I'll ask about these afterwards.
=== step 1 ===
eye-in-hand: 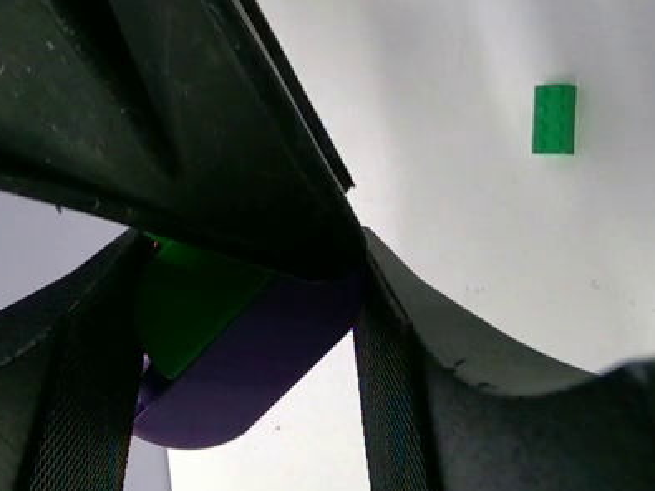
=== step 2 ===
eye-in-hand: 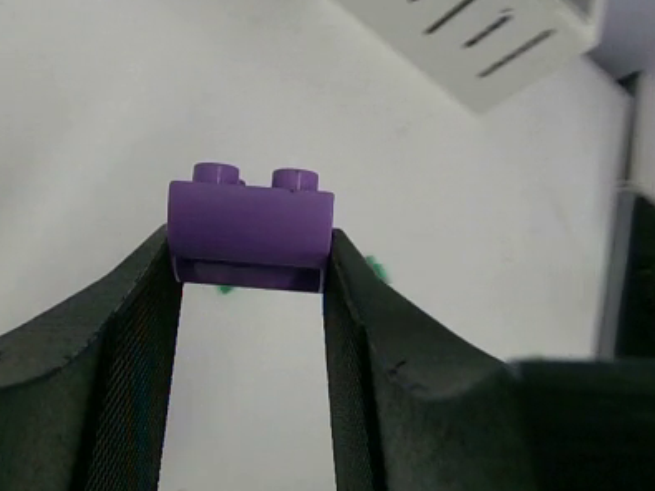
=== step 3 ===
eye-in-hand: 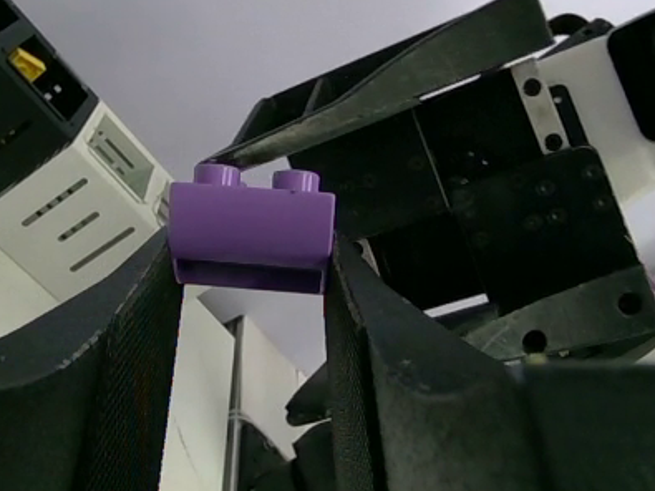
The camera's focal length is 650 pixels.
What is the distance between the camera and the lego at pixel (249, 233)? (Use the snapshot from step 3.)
122 mm
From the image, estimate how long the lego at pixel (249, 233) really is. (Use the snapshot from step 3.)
31 mm
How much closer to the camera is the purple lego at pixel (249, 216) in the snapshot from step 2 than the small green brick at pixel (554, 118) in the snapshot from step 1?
167 mm
